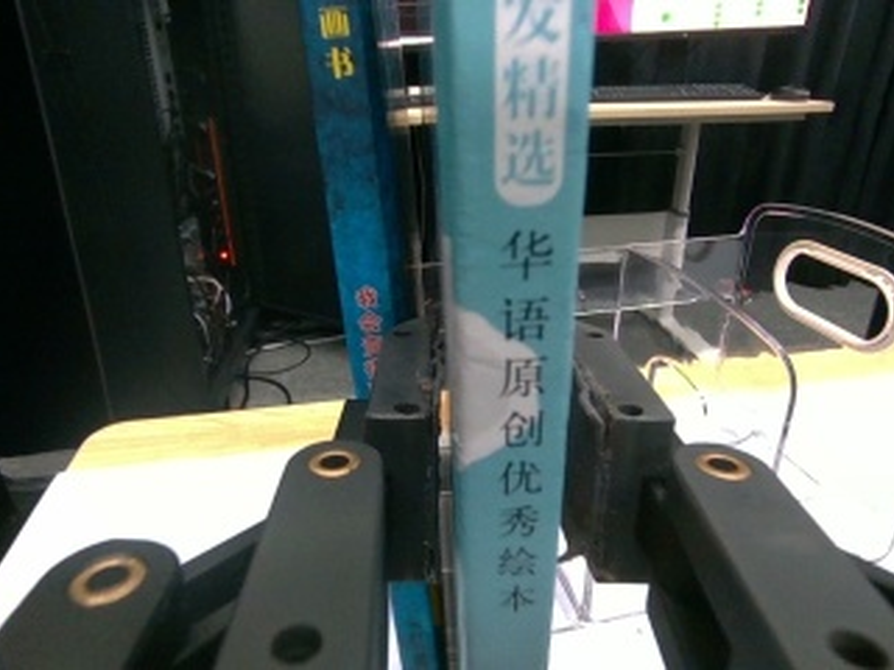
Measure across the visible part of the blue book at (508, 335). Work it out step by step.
Real size: about 1.3 cm
Endpoints: (448, 335), (571, 335)
Size in the image = 571 - 448 = 123 px
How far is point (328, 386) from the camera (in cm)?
169.7
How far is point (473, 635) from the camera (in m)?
0.082
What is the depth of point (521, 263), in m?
0.062
